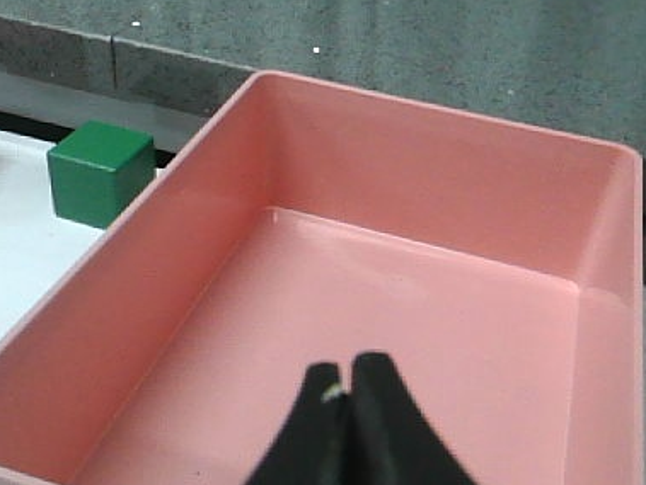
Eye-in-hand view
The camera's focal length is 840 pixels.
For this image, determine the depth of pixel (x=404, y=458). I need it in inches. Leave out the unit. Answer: 3.4
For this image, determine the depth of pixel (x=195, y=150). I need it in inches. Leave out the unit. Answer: 17.5
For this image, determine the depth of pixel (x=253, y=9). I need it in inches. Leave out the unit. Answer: 24.4
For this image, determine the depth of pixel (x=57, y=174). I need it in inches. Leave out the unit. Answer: 20.9
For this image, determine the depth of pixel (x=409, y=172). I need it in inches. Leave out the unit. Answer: 20.7
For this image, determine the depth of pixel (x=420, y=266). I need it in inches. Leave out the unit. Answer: 21.1
